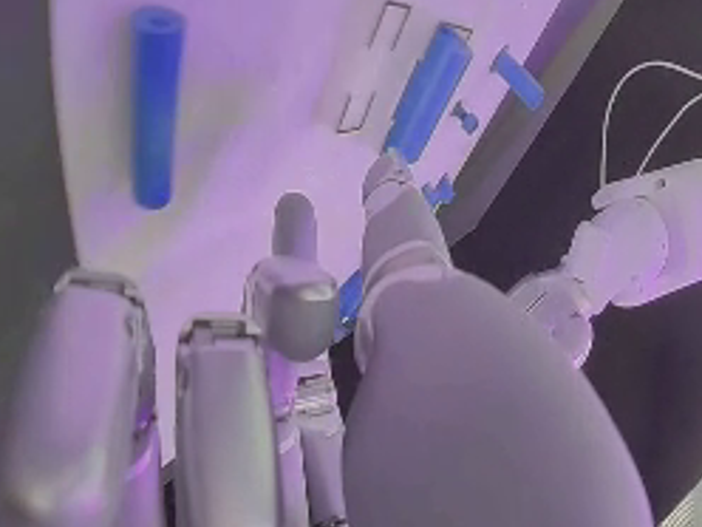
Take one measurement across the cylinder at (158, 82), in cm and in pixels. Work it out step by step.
Physical span ~ 5.0 cm
Edges: (158, 7), (158, 208)
Span in pixels = 208 - 7 = 201 px
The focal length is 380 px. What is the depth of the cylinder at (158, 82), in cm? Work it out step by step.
Depth = focal length * physical span / span in pixels = 380 * 5.0 / 201 = 9.5 cm
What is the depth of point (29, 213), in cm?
9.3
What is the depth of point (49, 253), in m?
0.107
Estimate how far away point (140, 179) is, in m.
0.104
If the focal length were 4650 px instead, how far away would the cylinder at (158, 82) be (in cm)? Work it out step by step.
Depth = focal length * physical span / span in pixels = 4650 * 5.0 / 201 = 115.7 cm
